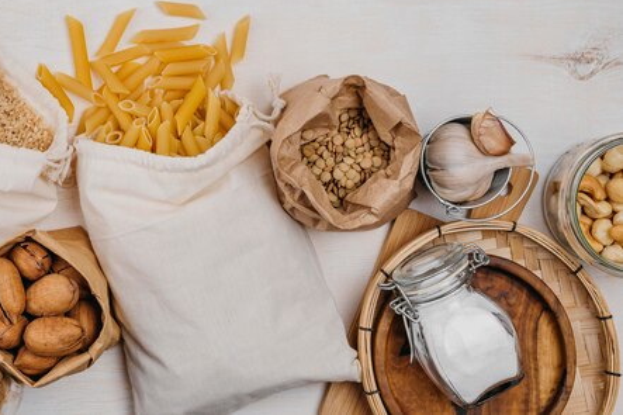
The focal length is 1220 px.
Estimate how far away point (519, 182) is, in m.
0.73
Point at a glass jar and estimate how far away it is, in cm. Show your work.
Location: (456, 324)
Edge pixels: (419, 252), (491, 397)
Size in the image = sqrt((491 - 419)^2 + (397 - 252)^2) = 162 px
Real size ≈ 9.1 cm
Depth = focal length * real size / size in the image = 1220 * 9.1 / 162 = 68.5 cm
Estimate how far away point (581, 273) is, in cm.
72.4
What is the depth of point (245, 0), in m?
0.73
